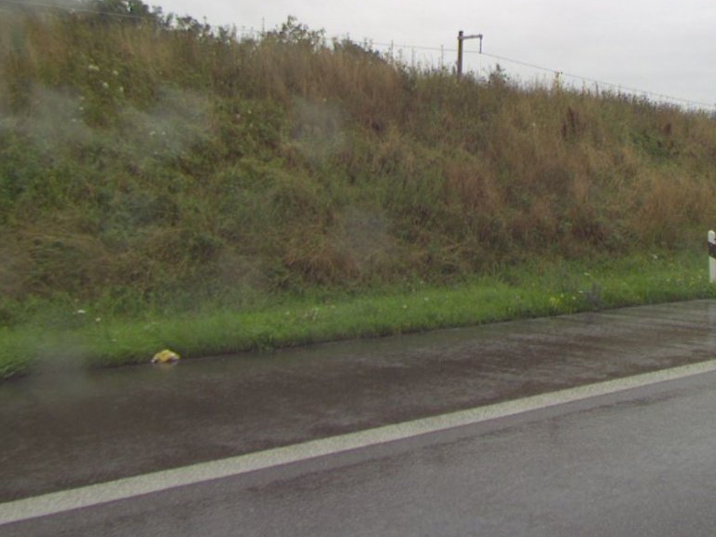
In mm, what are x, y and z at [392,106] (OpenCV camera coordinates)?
(809, -3563, 20971)

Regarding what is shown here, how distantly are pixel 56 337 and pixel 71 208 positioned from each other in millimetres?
4720

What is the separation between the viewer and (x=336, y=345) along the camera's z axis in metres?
10.5

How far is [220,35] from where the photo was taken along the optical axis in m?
21.1

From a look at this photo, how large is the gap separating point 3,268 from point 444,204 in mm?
8338

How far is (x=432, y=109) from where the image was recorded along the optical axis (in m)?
20.8

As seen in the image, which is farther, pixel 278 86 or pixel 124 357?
pixel 278 86

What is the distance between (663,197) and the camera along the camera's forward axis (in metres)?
22.9

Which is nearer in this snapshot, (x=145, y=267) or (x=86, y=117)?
(x=145, y=267)

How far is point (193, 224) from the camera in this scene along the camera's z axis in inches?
545

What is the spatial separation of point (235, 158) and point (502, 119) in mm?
8395

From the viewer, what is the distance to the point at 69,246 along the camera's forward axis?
1247 centimetres

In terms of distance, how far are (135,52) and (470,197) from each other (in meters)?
6.94

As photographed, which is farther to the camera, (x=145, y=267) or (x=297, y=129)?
(x=297, y=129)

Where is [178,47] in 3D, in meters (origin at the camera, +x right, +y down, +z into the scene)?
(-3.67, -4.35, 18.62)

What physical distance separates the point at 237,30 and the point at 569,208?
27.7 ft

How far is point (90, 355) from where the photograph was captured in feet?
28.4

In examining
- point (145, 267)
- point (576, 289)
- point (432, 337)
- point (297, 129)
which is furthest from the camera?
point (297, 129)

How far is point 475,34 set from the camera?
4653 centimetres

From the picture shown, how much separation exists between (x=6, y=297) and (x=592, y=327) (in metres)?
7.09

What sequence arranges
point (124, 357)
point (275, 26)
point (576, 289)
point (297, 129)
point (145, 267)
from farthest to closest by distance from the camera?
point (275, 26), point (297, 129), point (576, 289), point (145, 267), point (124, 357)

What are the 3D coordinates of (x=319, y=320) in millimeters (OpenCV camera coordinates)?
(-445, 562, 10609)

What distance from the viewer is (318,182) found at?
16933 mm
